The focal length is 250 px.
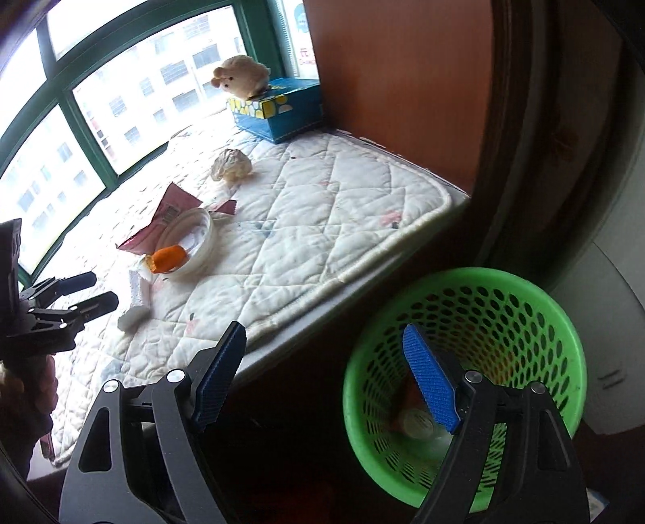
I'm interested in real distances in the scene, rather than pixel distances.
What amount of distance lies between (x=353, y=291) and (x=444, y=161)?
197 millimetres

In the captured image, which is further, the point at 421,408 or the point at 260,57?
the point at 260,57

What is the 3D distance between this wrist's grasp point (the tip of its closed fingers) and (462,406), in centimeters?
8.2

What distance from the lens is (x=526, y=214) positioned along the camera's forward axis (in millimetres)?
460

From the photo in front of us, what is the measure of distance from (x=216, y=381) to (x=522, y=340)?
358mm

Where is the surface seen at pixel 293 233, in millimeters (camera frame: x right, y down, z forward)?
(-33, -29, 261)

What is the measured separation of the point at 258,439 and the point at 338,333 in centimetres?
24.6

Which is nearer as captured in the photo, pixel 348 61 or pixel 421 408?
pixel 348 61

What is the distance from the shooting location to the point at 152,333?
21.7cm

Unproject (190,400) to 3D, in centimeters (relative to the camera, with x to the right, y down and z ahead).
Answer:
(-4.4, 4.6, 6.3)

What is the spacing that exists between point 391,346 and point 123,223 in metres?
0.54

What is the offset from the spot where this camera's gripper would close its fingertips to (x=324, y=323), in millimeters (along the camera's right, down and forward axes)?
(-1, 18, 83)

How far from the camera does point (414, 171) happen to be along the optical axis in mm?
295

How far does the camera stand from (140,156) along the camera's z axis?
59.4 cm

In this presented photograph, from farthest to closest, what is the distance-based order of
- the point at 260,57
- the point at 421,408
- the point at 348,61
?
the point at 260,57 > the point at 421,408 > the point at 348,61

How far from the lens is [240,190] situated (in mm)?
339

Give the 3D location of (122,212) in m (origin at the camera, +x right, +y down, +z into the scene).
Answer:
(-0.468, -0.111, 0.427)

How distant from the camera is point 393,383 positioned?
13.33 inches

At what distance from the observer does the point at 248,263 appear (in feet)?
0.82

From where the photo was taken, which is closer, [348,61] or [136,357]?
[136,357]

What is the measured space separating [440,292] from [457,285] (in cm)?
2.4

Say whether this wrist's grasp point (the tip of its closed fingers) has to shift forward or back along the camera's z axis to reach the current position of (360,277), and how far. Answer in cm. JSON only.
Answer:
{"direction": "forward", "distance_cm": 9.5}

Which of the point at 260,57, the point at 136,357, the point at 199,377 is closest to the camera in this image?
the point at 199,377

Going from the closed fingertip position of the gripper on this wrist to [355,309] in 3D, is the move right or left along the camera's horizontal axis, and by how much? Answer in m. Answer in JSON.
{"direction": "right", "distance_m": 0.029}

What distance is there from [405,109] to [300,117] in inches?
8.33

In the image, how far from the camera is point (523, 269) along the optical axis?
0.55 m

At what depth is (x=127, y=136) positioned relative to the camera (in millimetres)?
524
